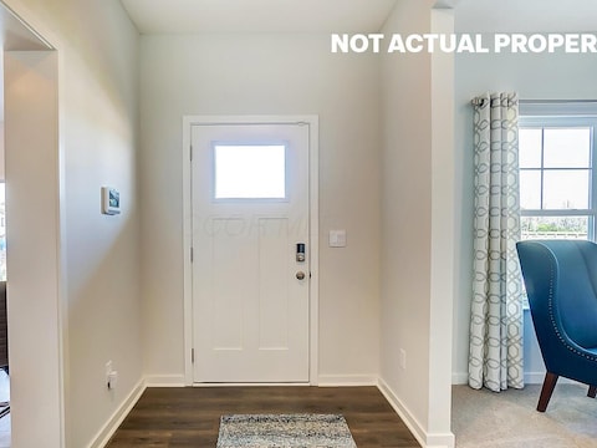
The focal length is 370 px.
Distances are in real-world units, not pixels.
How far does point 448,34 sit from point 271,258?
5.81ft

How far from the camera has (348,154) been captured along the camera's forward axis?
2878 mm

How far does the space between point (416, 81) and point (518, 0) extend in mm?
925

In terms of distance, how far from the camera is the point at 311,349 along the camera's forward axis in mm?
2857

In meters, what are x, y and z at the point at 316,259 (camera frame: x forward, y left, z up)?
(2.84, -0.12, -0.27)

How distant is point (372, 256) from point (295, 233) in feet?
2.01

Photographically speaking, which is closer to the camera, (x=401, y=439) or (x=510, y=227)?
(x=401, y=439)

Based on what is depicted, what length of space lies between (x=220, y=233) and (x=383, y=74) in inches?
66.1

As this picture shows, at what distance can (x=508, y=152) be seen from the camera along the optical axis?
111 inches

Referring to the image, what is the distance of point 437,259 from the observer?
206 centimetres

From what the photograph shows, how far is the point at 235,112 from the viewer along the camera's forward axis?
2774 millimetres

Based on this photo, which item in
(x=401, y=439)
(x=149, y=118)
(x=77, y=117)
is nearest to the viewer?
(x=77, y=117)

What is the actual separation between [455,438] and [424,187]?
1433mm

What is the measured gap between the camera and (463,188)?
9.66 feet

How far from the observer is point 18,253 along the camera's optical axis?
4.89 ft

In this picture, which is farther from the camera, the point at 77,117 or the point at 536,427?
the point at 536,427

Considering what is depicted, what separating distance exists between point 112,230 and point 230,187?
0.94 meters

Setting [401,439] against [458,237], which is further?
[458,237]

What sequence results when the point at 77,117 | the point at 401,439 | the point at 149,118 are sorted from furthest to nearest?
the point at 149,118, the point at 401,439, the point at 77,117

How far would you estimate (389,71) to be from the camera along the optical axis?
267cm

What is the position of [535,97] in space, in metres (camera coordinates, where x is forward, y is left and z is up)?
(3.00, -1.75, 0.95)

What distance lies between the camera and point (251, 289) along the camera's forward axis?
281 centimetres

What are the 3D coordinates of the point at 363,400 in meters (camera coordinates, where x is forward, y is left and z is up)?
(2.66, -0.44, -1.23)
